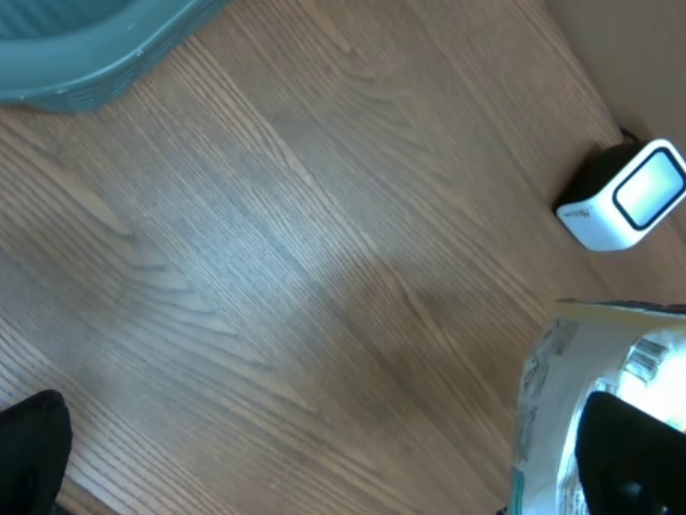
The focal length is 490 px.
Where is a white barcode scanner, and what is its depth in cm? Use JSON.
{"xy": [630, 185], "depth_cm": 55.0}
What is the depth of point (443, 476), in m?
0.554
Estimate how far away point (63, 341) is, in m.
0.406
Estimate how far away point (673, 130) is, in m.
0.596
